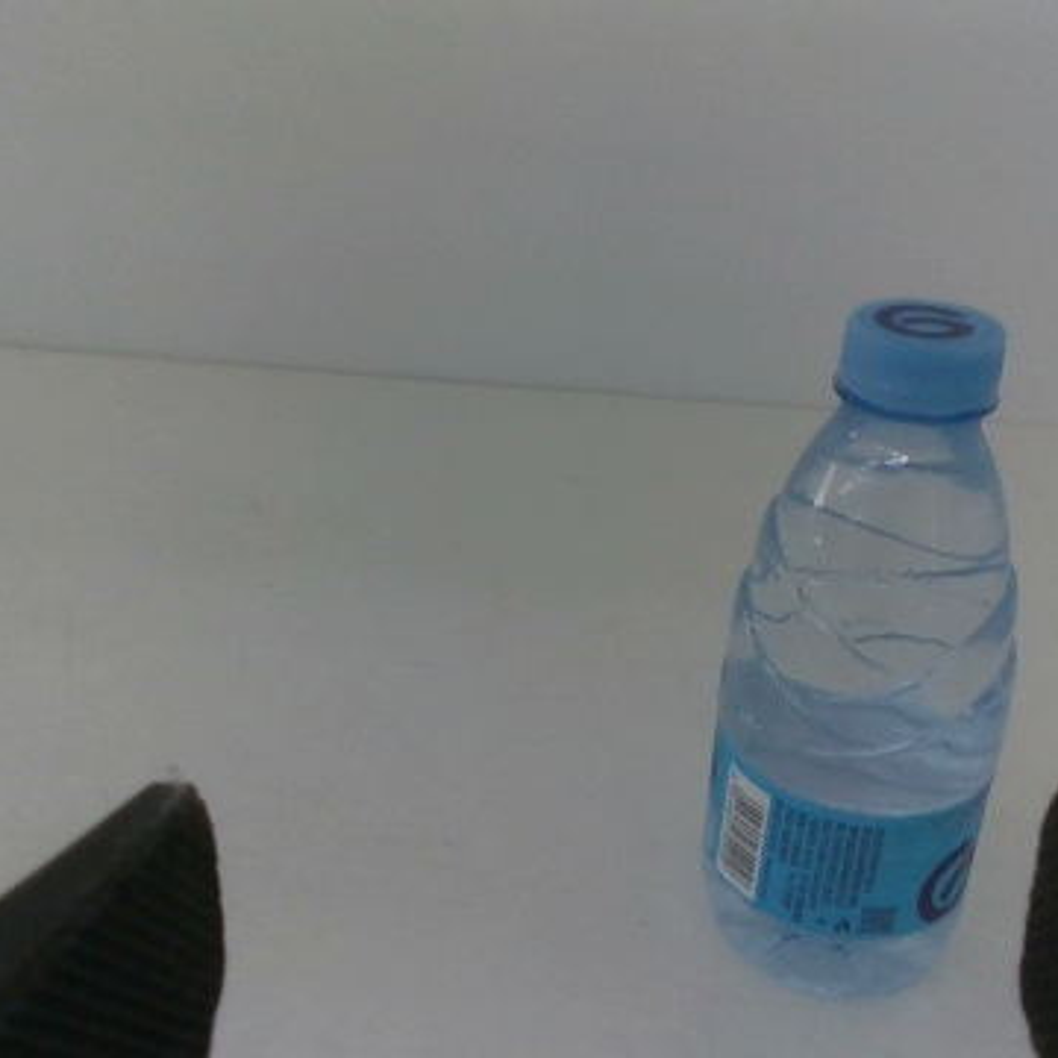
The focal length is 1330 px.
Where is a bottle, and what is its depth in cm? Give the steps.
Position in the image: (865, 680)
Opposite edges: (733, 623), (1011, 669)
Span in pixels = sqrt((1011 - 733)^2 + (669 - 623)^2) = 282 px
Physical span ≈ 5.8 cm
Depth = focal length * physical span / span in pixels = 1330 * 5.8 / 282 = 27.4 cm
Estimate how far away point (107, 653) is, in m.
0.424
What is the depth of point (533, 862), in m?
0.352
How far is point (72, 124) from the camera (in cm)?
60.2
